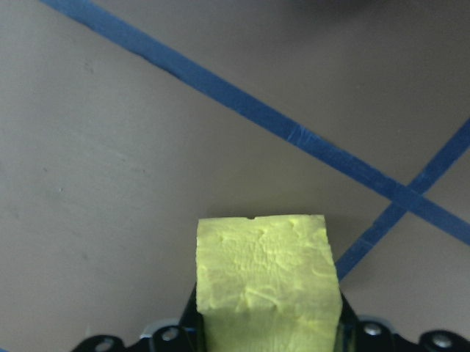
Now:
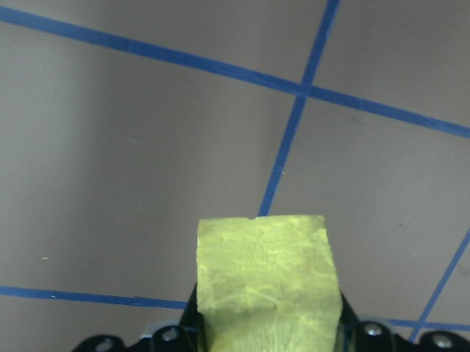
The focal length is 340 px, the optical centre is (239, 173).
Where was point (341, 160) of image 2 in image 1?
out of view
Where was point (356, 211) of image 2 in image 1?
out of view
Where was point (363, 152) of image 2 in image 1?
out of view
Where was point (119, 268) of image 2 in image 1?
out of view
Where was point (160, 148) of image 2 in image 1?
out of view
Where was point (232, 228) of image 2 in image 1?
moved
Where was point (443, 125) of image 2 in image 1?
out of view
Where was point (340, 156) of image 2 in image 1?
out of view
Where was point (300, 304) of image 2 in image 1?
moved
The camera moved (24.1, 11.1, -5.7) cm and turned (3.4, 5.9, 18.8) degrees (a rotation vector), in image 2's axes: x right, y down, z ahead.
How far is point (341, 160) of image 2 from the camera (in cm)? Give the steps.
Match in image 1: out of view, so can't triangulate
Depth ~ 31.5 cm
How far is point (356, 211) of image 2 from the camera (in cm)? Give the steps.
Match in image 1: out of view, so can't triangulate
Depth ~ 33.9 cm
